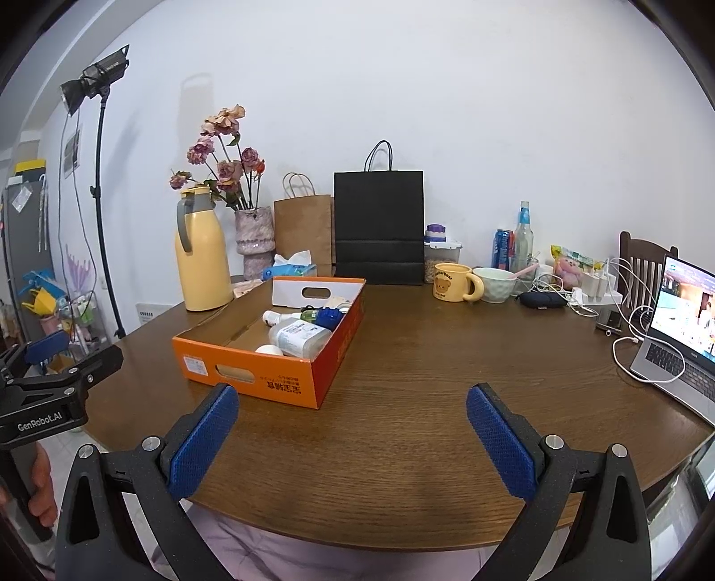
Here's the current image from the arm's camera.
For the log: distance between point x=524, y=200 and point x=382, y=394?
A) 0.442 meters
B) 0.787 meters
B

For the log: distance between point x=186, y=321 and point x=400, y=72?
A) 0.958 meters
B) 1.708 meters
A

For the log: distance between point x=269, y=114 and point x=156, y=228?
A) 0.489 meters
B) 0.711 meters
B

